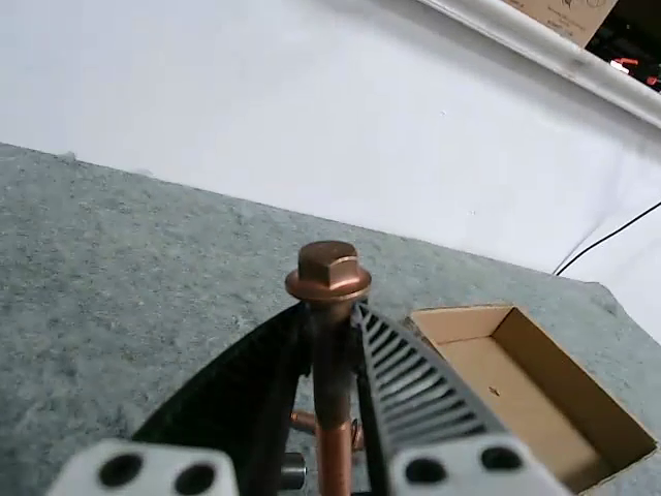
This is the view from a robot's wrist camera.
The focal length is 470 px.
### Estimate the distance between the camera and the spot at (622,279). Use a full sentence.
The range from the camera to the spot at (622,279) is 0.770 metres.

### How much distance lies between the spot at (634,336) and the spot at (408,197), point to point? Use a full sentence.
Between the spot at (634,336) and the spot at (408,197), the distance is 0.370 metres.

### Between the spot at (408,197) and the spot at (408,474), which is further from where the shot was taken? Use a full sentence.
Looking at the spot at (408,474) and the spot at (408,197), the one further back is the spot at (408,197).

### How far from the camera would you say the spot at (432,364) is? Use a full sentence.
The spot at (432,364) is at a depth of 0.095 metres.

### The spot at (631,144): less than 0.9 metres from camera? Write 1 for yes and 0 for no.
1

